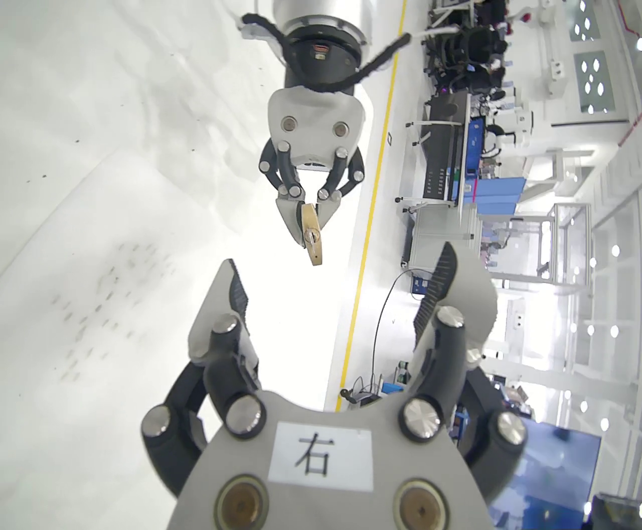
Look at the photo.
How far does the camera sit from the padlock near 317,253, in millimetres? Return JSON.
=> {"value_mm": 184}
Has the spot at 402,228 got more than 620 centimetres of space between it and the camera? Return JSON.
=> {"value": false}
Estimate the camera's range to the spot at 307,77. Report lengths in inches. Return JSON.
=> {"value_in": 6.4}
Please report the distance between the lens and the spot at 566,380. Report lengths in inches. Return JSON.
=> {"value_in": 176.9}
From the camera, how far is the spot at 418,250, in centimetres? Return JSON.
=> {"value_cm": 330.7}
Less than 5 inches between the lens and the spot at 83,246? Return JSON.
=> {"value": false}
